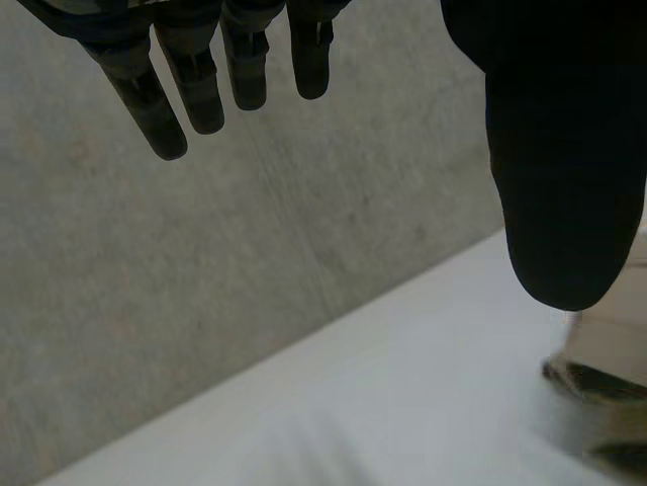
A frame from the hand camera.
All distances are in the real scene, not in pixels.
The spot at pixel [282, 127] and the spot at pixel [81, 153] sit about 30.1cm from each other.
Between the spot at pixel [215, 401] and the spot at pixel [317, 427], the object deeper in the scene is the spot at pixel [215, 401].
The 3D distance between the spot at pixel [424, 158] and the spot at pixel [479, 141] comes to 13.2cm.
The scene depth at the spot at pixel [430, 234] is 74.7cm.
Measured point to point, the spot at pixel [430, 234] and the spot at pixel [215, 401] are 46.8cm apart.
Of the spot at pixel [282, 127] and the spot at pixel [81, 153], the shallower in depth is the spot at pixel [81, 153].
